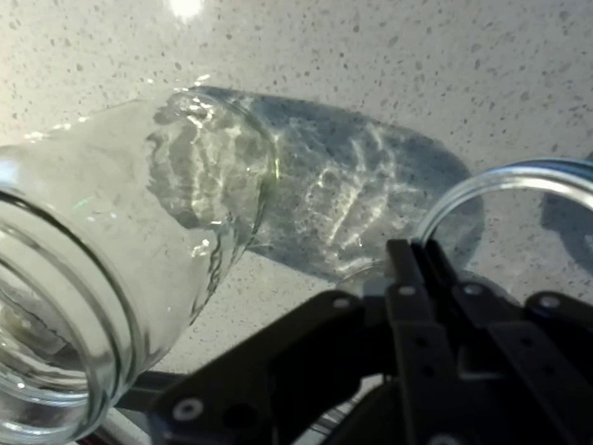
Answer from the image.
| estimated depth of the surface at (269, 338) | 10.6 cm. |
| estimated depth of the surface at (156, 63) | 26.6 cm. |
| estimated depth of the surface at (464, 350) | 11.4 cm. |
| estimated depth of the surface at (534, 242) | 25.6 cm. |
